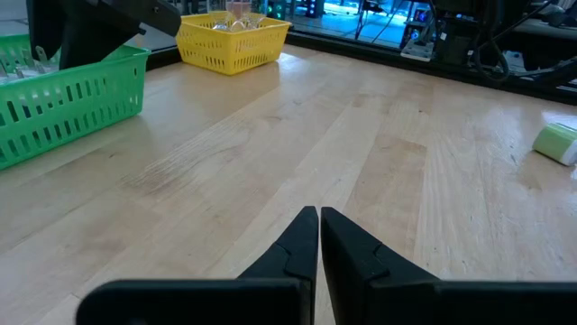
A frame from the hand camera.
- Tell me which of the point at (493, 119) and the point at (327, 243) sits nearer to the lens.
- The point at (327, 243)
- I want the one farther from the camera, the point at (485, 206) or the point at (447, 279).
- The point at (485, 206)
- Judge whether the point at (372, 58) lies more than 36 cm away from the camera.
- Yes
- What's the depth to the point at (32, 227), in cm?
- 15.6 cm
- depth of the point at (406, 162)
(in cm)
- 25.2 cm
